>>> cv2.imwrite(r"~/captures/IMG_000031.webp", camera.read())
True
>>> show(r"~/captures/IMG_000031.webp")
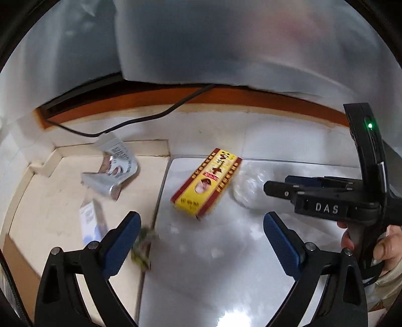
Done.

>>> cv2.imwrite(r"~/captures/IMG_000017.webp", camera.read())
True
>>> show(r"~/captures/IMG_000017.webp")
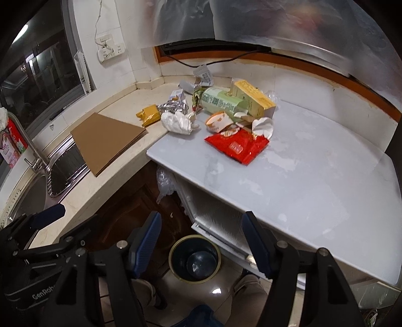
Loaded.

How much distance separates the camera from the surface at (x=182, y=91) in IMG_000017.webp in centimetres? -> ~43 centimetres.
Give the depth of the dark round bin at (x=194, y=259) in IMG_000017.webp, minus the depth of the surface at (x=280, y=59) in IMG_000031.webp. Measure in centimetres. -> 68 centimetres.
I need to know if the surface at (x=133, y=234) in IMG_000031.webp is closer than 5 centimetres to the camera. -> No.
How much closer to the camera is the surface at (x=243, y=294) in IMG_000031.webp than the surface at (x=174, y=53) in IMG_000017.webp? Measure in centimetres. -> 37 centimetres.
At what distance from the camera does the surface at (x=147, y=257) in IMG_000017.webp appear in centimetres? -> ~8 centimetres.
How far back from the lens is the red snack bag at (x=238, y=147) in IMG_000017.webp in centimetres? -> ~25 centimetres.
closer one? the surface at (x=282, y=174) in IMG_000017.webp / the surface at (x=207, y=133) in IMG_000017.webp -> The surface at (x=282, y=174) in IMG_000017.webp.
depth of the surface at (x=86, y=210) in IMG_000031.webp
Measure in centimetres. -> ~20 centimetres.
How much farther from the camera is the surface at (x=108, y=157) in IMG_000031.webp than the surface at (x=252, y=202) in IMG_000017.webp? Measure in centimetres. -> 10 centimetres.
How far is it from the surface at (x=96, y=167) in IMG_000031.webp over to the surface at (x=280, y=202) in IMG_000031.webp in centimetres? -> ~40 centimetres.
